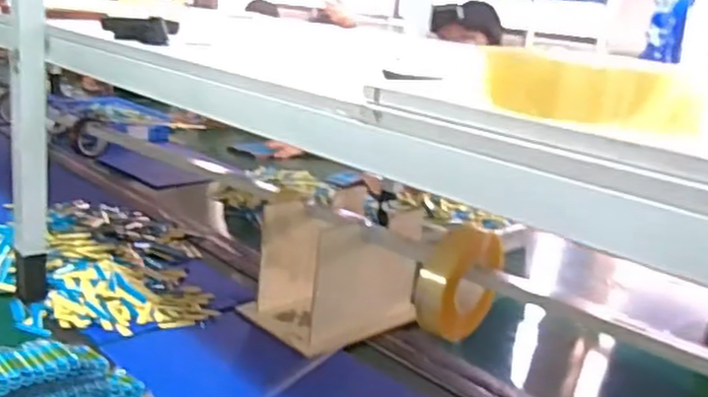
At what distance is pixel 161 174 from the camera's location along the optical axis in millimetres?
1823

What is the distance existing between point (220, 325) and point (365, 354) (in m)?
0.249

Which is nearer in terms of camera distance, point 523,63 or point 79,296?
point 523,63

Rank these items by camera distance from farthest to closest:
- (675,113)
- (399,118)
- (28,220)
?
(28,220), (399,118), (675,113)

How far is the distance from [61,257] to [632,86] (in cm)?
103.8

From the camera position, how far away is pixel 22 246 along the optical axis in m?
1.088

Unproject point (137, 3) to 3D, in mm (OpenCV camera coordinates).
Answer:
(-723, -651, 2282)

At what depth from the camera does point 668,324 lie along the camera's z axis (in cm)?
146.2

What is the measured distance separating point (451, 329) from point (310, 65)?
549 millimetres

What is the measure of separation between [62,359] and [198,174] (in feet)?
3.260

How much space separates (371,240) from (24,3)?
25.74 inches

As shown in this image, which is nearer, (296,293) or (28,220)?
(28,220)

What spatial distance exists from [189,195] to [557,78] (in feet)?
5.015

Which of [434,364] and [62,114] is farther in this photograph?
[62,114]

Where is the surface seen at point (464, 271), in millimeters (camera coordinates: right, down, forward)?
(157, 108, 1049)

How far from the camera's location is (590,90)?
1.783ft

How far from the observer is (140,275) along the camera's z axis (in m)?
1.255

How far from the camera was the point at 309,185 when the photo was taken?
6.484 ft

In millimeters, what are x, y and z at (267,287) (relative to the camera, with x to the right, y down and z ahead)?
(-156, 159, 1232)

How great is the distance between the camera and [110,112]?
2548mm

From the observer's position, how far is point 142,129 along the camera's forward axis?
2.393 meters

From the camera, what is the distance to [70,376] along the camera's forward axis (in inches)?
33.11

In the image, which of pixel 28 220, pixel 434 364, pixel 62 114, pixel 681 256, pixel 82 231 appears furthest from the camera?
pixel 62 114
